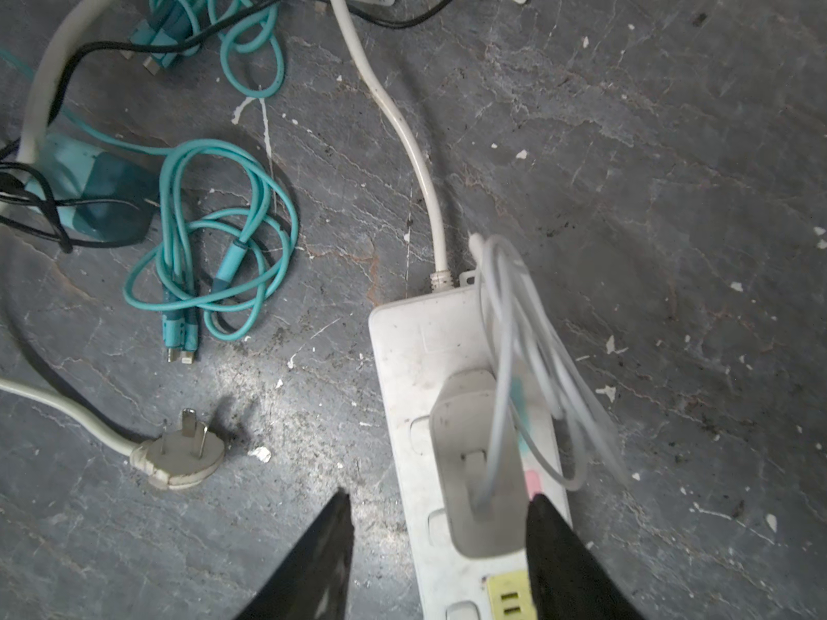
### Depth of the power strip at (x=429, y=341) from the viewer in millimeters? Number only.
164

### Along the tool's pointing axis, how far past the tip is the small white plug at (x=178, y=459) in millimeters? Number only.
57

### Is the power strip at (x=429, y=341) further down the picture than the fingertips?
no

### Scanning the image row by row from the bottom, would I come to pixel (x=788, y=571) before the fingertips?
yes

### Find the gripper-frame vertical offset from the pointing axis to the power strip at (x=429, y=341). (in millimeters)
up 3

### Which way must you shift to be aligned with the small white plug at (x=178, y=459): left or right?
left

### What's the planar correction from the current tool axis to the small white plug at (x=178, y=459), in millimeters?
left 130, then down 48

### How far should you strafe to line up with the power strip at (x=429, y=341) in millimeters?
left 8

